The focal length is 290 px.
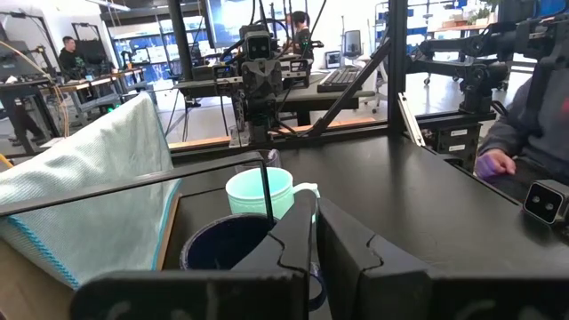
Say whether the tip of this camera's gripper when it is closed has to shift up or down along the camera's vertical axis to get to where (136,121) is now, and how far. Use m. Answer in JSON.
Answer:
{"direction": "up", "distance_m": 0.068}

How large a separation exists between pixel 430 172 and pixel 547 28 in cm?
42.3

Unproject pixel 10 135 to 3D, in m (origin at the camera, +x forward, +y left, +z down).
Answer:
(3.526, 3.420, -0.341)

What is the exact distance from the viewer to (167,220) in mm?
395

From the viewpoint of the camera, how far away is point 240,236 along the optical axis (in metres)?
0.309

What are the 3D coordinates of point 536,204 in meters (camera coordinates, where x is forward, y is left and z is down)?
(0.375, -0.330, 0.055)

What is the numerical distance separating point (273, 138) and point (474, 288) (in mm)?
753

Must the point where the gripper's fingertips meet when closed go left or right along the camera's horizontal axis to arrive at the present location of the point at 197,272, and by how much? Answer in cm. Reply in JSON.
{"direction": "left", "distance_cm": 2.1}

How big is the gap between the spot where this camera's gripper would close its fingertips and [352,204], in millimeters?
371

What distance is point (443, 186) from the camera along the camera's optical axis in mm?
484

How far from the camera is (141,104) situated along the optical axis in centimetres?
37.1

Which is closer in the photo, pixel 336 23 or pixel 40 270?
pixel 40 270

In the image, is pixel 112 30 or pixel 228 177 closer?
pixel 228 177

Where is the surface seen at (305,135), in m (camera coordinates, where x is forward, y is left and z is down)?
(0.760, -0.049, -0.073)

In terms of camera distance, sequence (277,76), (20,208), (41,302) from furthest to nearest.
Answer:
(277,76)
(41,302)
(20,208)

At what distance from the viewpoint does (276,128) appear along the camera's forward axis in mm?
798

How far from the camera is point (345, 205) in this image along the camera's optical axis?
46.2 centimetres

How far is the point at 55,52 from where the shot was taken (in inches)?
147.50

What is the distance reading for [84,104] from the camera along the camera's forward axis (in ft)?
12.882

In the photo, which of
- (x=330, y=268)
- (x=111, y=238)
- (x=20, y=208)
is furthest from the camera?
(x=111, y=238)

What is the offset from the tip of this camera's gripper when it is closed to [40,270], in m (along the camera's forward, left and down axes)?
(0.052, 0.149, 0.042)

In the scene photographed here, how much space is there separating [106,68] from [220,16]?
3973mm

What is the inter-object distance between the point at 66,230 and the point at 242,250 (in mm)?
171

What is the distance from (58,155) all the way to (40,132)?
453.2 cm

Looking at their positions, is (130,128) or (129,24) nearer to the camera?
(130,128)

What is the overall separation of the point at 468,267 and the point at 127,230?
36.0 centimetres

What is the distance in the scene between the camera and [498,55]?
0.731m
